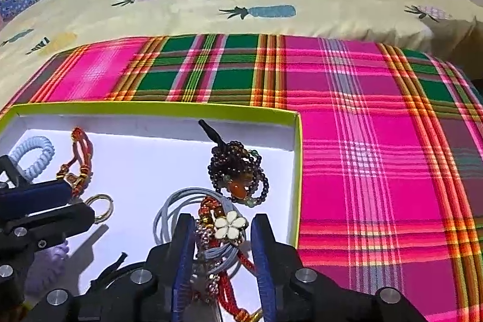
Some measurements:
**Across the image, toward the plaid cloth at x=412, y=201, which way does the white flower charm at x=228, y=226 need to go? Left or right?**
right

**Is the white flower charm at x=228, y=226 narrow enough to fit in a gripper that opens to 30 millimeters?**
yes

